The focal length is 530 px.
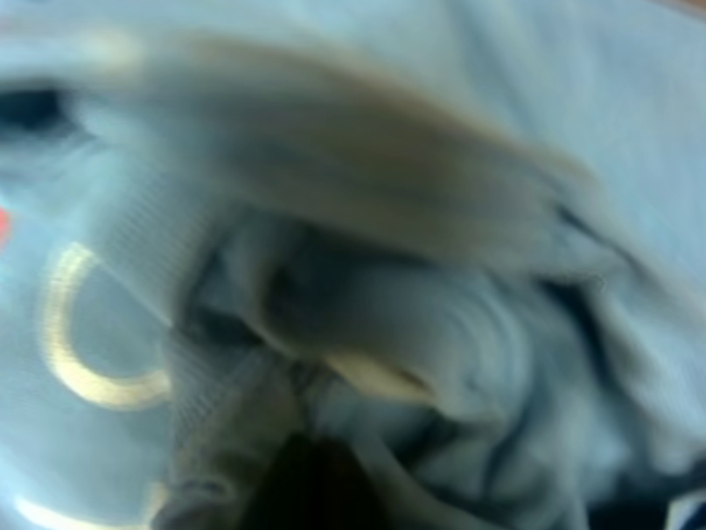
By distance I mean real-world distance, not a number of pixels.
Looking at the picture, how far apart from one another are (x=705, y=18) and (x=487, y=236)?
0.078 meters

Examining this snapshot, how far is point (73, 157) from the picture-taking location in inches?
4.52

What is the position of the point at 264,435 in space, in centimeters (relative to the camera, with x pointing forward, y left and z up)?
(10.7, 1.9, -3.5)

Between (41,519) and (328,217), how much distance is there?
9.2 cm

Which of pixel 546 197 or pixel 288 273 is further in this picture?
pixel 546 197

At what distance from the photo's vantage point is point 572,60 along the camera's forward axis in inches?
5.53

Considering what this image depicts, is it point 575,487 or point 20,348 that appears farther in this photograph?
point 575,487

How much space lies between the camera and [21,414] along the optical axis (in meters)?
0.107

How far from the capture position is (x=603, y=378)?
13.6cm

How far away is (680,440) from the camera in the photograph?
5.32 inches

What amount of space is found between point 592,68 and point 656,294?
62 mm

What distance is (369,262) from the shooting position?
125mm

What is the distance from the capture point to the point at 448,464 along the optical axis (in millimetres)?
125

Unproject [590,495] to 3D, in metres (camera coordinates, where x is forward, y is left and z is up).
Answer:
(0.139, -0.061, -0.060)

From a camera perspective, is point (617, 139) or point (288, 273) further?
point (617, 139)

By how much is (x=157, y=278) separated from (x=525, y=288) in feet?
0.292

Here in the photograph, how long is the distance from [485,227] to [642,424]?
6.3cm

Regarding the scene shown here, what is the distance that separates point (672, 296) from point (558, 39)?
0.075 meters

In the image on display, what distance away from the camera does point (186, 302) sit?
0.112 meters

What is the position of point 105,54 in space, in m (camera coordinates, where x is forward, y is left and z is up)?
(0.114, 0.056, 0.047)

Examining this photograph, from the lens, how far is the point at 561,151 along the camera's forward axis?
0.487 feet
